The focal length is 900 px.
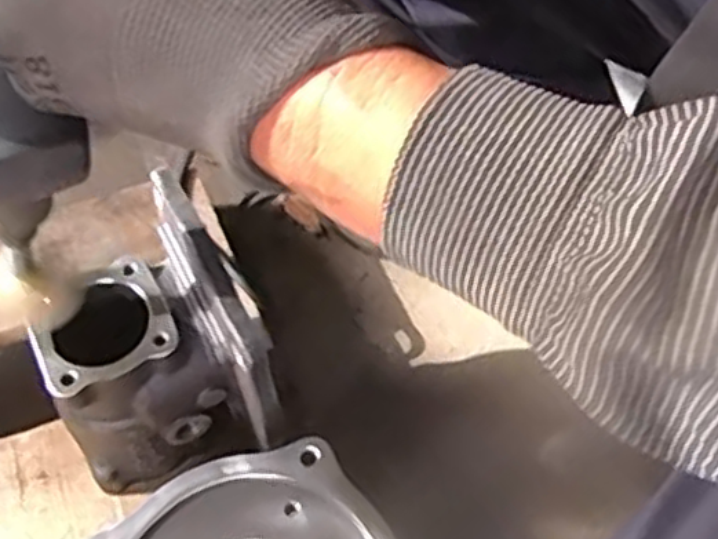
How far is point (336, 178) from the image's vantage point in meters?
0.221

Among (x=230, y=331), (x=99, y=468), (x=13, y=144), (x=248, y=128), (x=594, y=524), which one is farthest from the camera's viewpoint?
(x=594, y=524)

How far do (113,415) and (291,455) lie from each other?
9.9 cm

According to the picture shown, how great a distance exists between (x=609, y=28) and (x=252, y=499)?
0.349 m

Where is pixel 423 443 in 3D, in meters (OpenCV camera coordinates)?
(0.050, 0.134, 0.699)

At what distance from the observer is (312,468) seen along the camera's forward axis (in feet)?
1.517

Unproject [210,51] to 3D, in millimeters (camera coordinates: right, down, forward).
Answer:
(-37, -53, 217)

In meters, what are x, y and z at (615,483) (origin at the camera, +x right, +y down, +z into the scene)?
(0.187, 0.156, 0.668)

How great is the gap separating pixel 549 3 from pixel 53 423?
40.3 centimetres

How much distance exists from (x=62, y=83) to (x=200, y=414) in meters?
0.297

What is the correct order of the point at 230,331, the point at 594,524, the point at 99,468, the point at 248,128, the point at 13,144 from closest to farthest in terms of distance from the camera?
the point at 248,128, the point at 13,144, the point at 230,331, the point at 99,468, the point at 594,524

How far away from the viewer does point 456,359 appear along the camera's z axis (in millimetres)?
723

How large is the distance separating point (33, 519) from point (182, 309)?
168mm

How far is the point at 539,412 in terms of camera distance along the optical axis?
0.700 metres

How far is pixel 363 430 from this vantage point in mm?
703

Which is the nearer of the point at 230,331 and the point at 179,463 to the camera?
the point at 230,331

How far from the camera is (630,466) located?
0.671 metres

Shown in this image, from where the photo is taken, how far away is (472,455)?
2.270 ft

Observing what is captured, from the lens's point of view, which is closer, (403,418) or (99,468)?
(99,468)

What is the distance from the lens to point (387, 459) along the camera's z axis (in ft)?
2.278

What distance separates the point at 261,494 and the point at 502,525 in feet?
0.874

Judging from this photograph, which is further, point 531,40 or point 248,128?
point 531,40

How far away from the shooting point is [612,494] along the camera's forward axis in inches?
26.12
